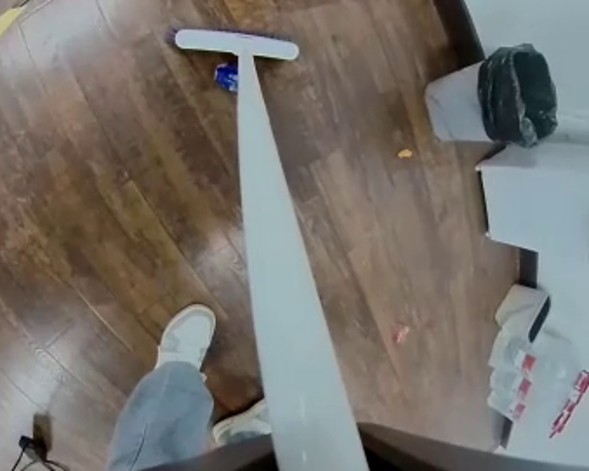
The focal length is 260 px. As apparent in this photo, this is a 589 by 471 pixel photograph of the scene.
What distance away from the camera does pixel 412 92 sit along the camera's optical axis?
679mm

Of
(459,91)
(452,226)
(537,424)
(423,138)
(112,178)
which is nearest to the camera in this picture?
(112,178)

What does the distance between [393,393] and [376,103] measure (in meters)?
0.995

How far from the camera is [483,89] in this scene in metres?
0.499

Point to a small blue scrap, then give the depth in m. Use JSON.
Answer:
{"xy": [226, 77], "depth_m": 0.519}

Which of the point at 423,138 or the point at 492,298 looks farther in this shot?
the point at 492,298

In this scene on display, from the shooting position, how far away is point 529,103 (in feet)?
1.714

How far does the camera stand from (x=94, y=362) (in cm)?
49.7

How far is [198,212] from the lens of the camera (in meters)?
0.551

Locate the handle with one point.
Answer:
(289,348)

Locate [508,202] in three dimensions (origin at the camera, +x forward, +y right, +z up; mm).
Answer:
(735, 704, 148)

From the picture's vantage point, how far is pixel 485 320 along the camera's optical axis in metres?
1.004

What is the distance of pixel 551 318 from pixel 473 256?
695mm

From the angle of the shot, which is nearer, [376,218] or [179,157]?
[179,157]

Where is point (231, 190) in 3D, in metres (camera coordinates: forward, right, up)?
(0.568, -0.132, 0.097)

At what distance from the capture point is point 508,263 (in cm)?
98.8

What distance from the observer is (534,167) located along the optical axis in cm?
60.5

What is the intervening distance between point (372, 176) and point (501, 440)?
3.080 metres

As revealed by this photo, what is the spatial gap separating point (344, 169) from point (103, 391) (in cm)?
81.1
